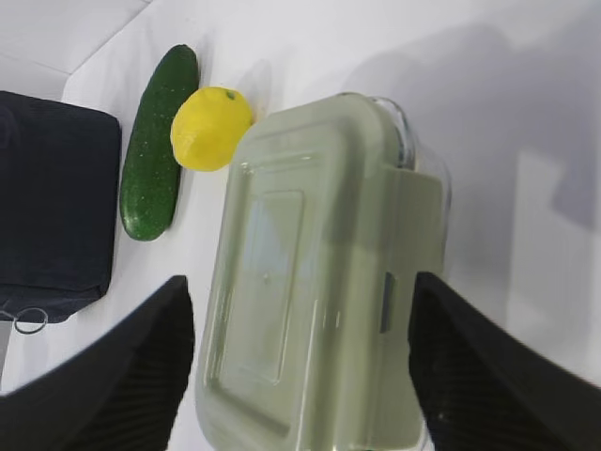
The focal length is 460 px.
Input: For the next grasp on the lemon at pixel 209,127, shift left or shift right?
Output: The answer is left.
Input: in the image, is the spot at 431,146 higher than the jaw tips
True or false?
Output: True.
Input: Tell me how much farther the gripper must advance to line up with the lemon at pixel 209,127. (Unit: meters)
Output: Around 0.187 m forward.
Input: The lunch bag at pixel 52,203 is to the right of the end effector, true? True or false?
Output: false
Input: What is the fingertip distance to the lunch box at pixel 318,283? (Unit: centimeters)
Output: It's 2.6 cm.
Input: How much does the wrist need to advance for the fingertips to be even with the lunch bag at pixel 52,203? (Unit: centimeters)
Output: It's 32.2 cm.
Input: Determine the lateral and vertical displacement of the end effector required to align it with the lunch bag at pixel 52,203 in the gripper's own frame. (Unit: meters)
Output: Move the gripper 0.235 m left and 0.110 m down.
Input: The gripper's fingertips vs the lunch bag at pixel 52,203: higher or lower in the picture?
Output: In the picture, the gripper's fingertips appear lower than the lunch bag at pixel 52,203.
